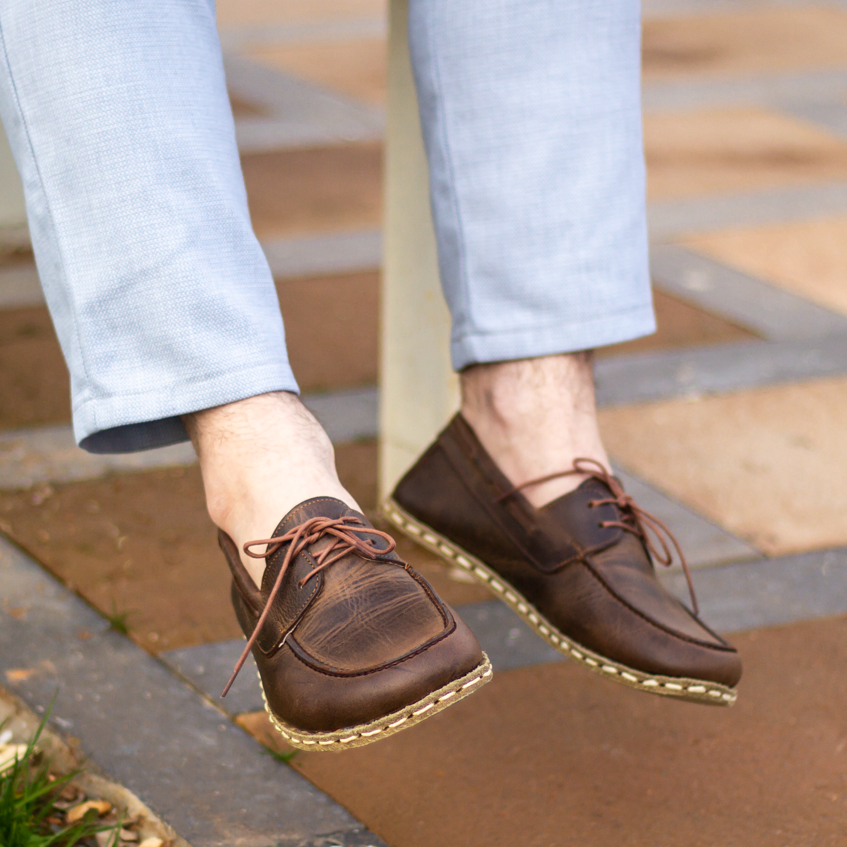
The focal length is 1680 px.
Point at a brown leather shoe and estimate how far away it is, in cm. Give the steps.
Pixel: (565, 567)
Opposite edges: (418, 463), (734, 689)
Size in the image = √((734 - 418)² + (689 - 463)²) = 388 px
Real size ≈ 22.8 cm
Distance from the camera = focal length · real size / size in the image = 1680 · 22.8 / 388 = 98.7 cm
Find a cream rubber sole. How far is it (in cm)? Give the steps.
Pixel: (550, 629)
Opposite edges: (382, 512), (730, 703)
Size in the image = √((730 - 382)² + (703 - 512)²) = 397 px
Real size ≈ 23.2 cm
Distance from the camera = focal length · real size / size in the image = 1680 · 23.2 / 397 = 98.2 cm
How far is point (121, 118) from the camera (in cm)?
88.4
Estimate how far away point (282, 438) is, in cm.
91.0
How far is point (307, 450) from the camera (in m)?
0.917
